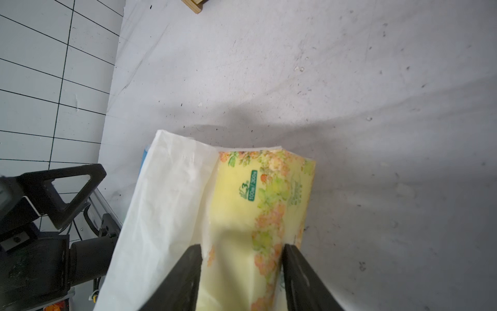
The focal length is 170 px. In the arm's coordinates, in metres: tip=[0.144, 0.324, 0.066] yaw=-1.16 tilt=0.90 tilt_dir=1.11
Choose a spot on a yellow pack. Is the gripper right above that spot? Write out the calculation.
Yellow pack: pixel (236, 204)
Spot straight below the gripper: (244, 254)
Offset right in the picture ≈ 0.001 m
Offset up in the picture ≈ 0.026 m
Picture right, in the arm's axes = (cos(yaw), sin(yaw)) = (cos(-1.16), sin(-1.16)) = (0.399, -0.917)
Picture up, in the arm's axes = (-sin(yaw), cos(yaw)) = (0.917, 0.399)
Move = offset right · picture right + offset up · picture up = 0.001 · (0.399, -0.917) + 0.026 · (0.917, 0.399) = (0.024, 0.009) m
New position = tip + move = (0.144, 0.324) + (0.024, 0.009) = (0.168, 0.333) m
Length of the move = √(0.024² + 0.009²) = 0.026 m
Lined up (within 0.02 m)? 0.026 ≥ 0.02, so no
